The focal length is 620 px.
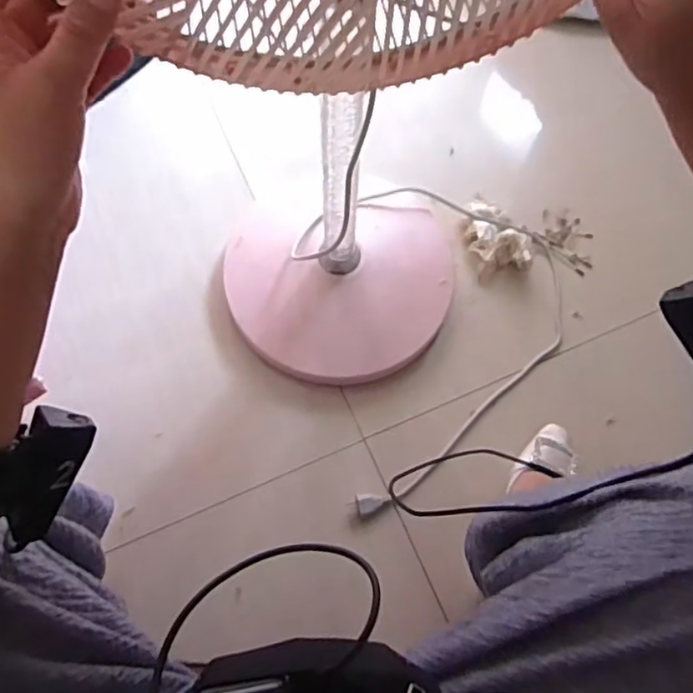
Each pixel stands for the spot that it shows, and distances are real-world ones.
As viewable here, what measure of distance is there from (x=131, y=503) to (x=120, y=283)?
1.058 feet

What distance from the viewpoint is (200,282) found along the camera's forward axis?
0.923 m

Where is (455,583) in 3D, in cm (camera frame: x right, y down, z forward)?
(13.9, 30.2, 78.5)

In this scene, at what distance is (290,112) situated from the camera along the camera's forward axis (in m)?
1.042

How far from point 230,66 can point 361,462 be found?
2.015ft

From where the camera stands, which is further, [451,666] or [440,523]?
[440,523]

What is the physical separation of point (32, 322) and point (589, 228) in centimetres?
91.0

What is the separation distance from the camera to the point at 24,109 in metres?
0.265

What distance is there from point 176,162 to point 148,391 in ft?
1.310

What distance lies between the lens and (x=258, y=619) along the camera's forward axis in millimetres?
780

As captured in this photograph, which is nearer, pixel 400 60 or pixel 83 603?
pixel 400 60

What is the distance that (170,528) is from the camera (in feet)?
2.706

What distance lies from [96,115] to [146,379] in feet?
1.663

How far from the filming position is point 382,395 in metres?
0.876

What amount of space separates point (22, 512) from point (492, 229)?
788 mm

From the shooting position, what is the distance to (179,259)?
0.940 metres

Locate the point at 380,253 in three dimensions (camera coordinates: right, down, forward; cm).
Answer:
(4.9, -13.5, 89.4)

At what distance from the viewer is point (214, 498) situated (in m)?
0.840

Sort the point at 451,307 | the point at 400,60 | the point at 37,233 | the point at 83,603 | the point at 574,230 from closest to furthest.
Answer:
the point at 37,233 < the point at 400,60 < the point at 83,603 < the point at 451,307 < the point at 574,230

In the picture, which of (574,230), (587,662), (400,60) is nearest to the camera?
(400,60)

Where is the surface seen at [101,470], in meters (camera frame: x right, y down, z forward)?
(-0.336, 0.170, 0.847)

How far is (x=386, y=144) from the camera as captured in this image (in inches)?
40.48
